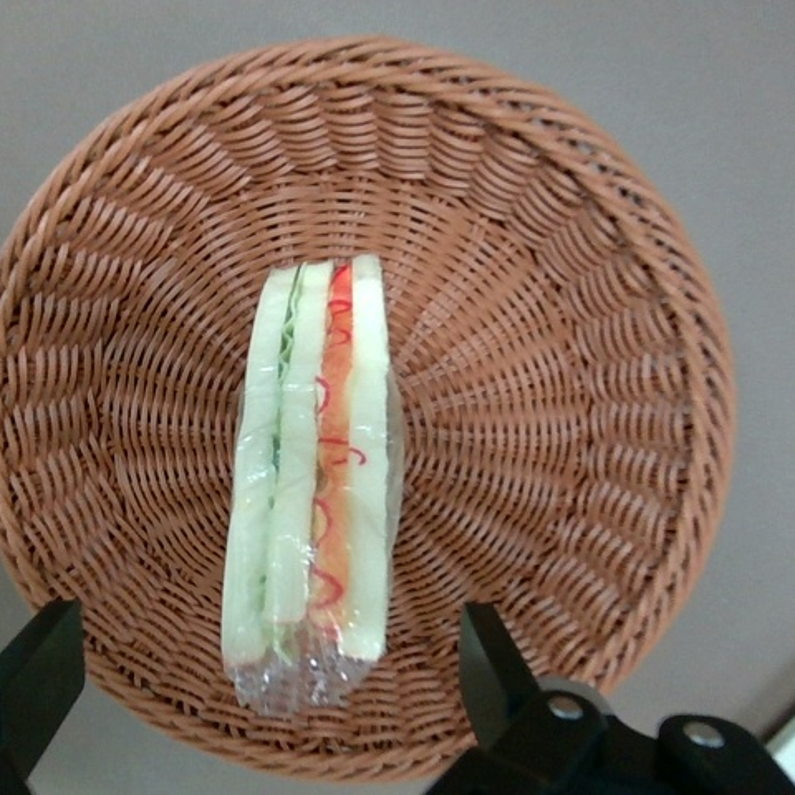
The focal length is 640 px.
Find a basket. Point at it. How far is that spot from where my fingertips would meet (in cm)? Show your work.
Where the fingertips would meet: at (276, 611), depth ≈ 16.3 cm
Basket: at (88, 333), depth ≈ 27.8 cm
Forward = object depth − fingertip depth = 27.8 − 16.3 = 11.5 cm
Right of the fingertips ≈ -9.0 cm
Down from the fingertips ≈ -8.4 cm
Total distance = √(forward² + right² + down²) = √(11.5² + (-9.0)² + (-8.4)²) = 16.8 cm
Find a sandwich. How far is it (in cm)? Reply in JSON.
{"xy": [312, 522], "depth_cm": 19.5}
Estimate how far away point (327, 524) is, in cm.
19.5
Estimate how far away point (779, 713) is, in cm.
31.3
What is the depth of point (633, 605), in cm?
24.9
